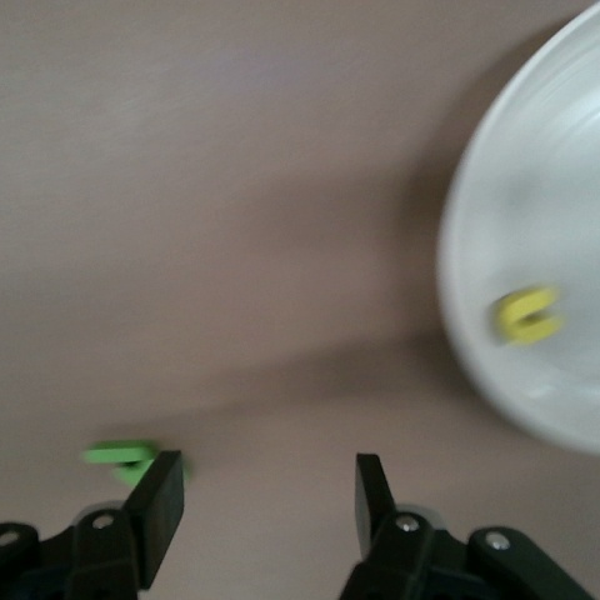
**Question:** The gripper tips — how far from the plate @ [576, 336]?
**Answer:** 0.160 m

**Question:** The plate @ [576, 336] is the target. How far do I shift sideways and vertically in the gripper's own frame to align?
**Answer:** 0.141 m to the right / 0.036 m up

